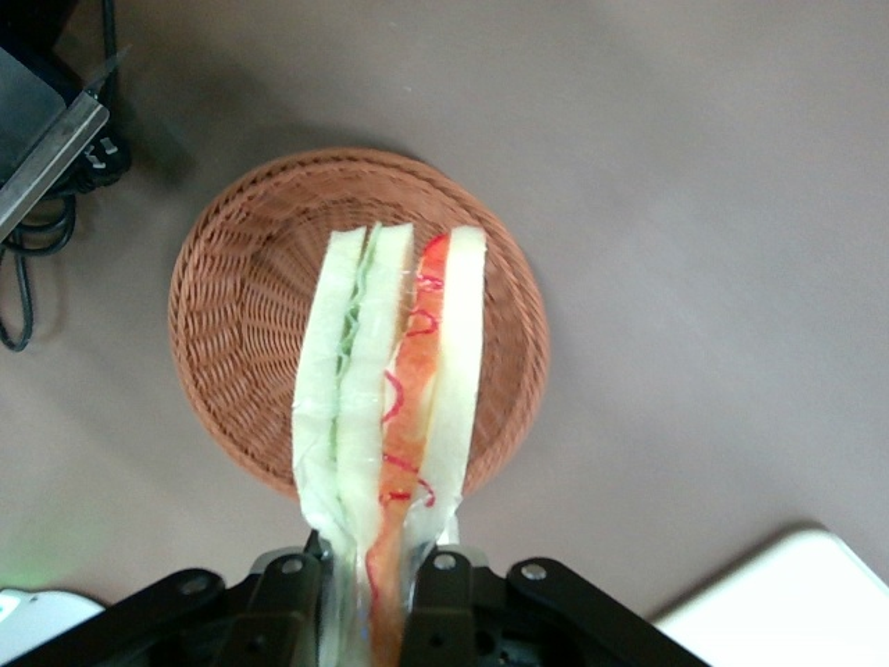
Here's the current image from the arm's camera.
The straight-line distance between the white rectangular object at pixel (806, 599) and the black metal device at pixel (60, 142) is 72.4 cm.
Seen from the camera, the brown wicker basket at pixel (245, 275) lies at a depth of 44.1 cm.
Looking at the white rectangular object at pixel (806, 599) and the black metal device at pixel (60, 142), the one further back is the white rectangular object.
